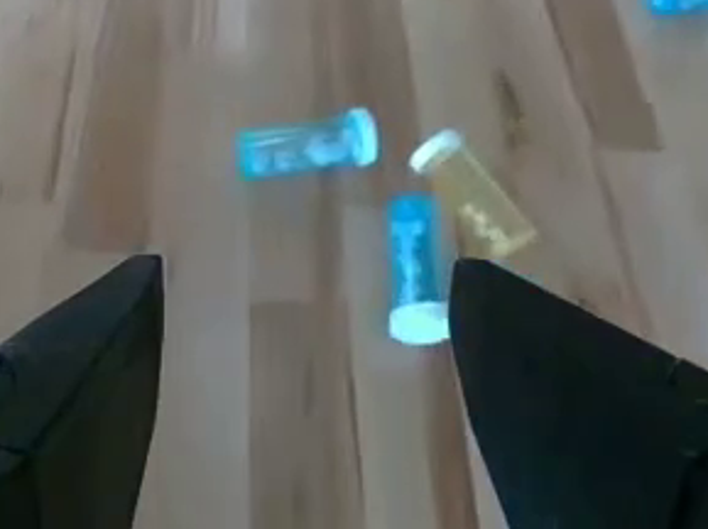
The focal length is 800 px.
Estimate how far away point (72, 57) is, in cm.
40.4
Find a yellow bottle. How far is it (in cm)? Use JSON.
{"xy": [498, 233], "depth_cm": 36.2}
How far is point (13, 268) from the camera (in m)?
0.34
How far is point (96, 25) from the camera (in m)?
0.42
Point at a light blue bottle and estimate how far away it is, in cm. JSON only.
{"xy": [280, 150], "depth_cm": 37.1}
